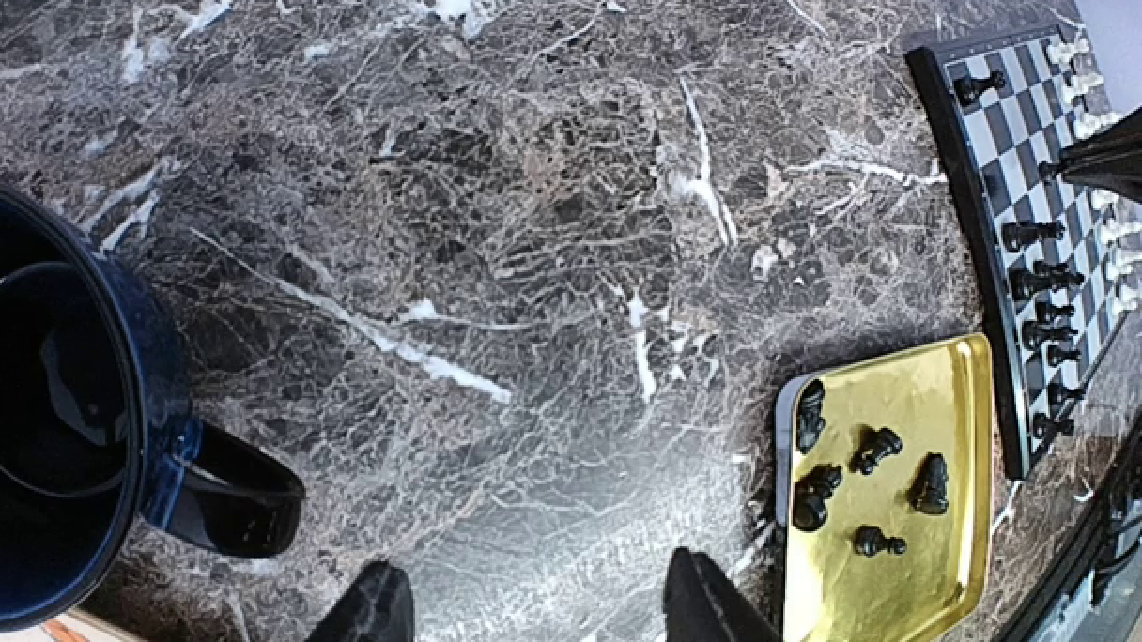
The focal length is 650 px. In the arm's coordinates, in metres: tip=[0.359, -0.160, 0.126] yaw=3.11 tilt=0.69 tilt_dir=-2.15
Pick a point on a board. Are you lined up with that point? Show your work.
Board: pixel (994, 141)
Going straight down, the gripper lands at: (401, 468)
Offset right in the picture: about 0.350 m
Offset up in the picture: about 0.147 m
Picture right, in the arm's axes = (cos(yaw), sin(yaw)) = (cos(3.11), sin(3.11)) = (-1.000, 0.032)
Picture up, in the arm's axes = (-sin(yaw), cos(yaw)) = (-0.032, -1.000)
Move = offset right * picture right + offset up * picture up = 0.350 * (-1.000, 0.032) + 0.147 * (-0.032, -1.000) = (-0.355, -0.136) m
Goal = tip + move = (0.359, -0.160) + (-0.355, -0.136) = (0.004, -0.296) m
Length of the move = sqrt((-0.355)^2 + (-0.136)^2) = 0.380 m
Lined up (within 0.02 m)? 0.380 >= 0.02, so no
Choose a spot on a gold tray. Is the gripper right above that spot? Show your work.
Gold tray: pixel (861, 614)
Going straight down, the gripper lands at: (401, 468)
Offset right in the picture: about 0.224 m
Offset up in the picture: about -0.109 m
Picture right, in the arm's axes = (cos(yaw), sin(yaw)) = (cos(3.11), sin(3.11)) = (-1.000, 0.032)
Picture up, in the arm's axes = (-sin(yaw), cos(yaw)) = (-0.032, -1.000)
Move = offset right * picture right + offset up * picture up = 0.224 * (-1.000, 0.032) + (-0.109) * (-0.032, -1.000) = (-0.221, 0.116) m
Goal = tip + move = (0.359, -0.160) + (-0.221, 0.116) = (0.138, -0.044) m
Length of the move = sqrt((-0.221)^2 + 0.116^2) = 0.250 m
Lined up (within 0.02 m)? 0.250 >= 0.02, so no
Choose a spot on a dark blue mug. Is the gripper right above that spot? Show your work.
Dark blue mug: pixel (72, 432)
Going straight down, the gripper lands at: (401, 468)
Offset right in the picture: about -0.105 m
Offset up in the picture: about 0.011 m
Picture right, in the arm's axes = (cos(yaw), sin(yaw)) = (cos(3.11), sin(3.11)) = (-1.000, 0.032)
Picture up, in the arm's axes = (-sin(yaw), cos(yaw)) = (-0.032, -1.000)
Move = offset right * picture right + offset up * picture up = -0.105 * (-1.000, 0.032) + 0.011 * (-0.032, -1.000) = (0.105, -0.014) m
Goal = tip + move = (0.359, -0.160) + (0.105, -0.014) = (0.464, -0.174) m
Length of the move = sqrt(0.105^2 + (-0.014)^2) = 0.106 m
Lined up (within 0.02 m)? 0.106 >= 0.02, so no
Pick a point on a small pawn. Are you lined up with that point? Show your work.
Small pawn: pixel (872, 543)
Going straight down, the gripper lands at: (401, 468)
Offset right in the picture: about 0.218 m
Offset up in the picture: about -0.066 m
Picture right, in the arm's axes = (cos(yaw), sin(yaw)) = (cos(3.11), sin(3.11)) = (-1.000, 0.032)
Picture up, in the arm's axes = (-sin(yaw), cos(yaw)) = (-0.032, -1.000)
Move = offset right * picture right + offset up * picture up = 0.218 * (-1.000, 0.032) + (-0.066) * (-0.032, -1.000) = (-0.216, 0.073) m
Goal = tip + move = (0.359, -0.160) + (-0.216, 0.073) = (0.143, -0.087) m
Length of the move = sqrt((-0.216)^2 + 0.073^2) = 0.228 m
Lined up (within 0.02 m)? 0.228 >= 0.02, so no
